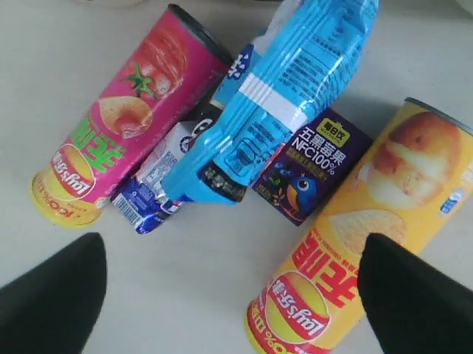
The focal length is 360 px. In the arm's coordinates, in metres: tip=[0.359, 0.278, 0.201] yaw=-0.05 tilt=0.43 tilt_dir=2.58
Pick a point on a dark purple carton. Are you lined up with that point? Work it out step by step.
Dark purple carton: pixel (321, 154)
Spot straight below the gripper: (314, 171)
Offset right in the image ≈ 0.004 m
Offset up in the image ≈ 0.013 m
Image right, in the arm's axes = (cos(yaw), sin(yaw)) = (cos(-0.05), sin(-0.05)) = (0.999, -0.050)
Image up, in the arm's axes = (-sin(yaw), cos(yaw)) = (0.050, 0.999)
Move = offset right × image right + offset up × image up = 0.004 × (0.999, -0.050) + 0.013 × (0.050, 0.999) = (0.005, 0.013) m
Target = tip + move = (0.359, 0.278) + (0.005, 0.013) = (0.364, 0.291) m
Distance to move = √(0.005² + 0.013²) = 0.014 m
Lined up (within 0.02 m)? 0.014 < 0.02, so yes
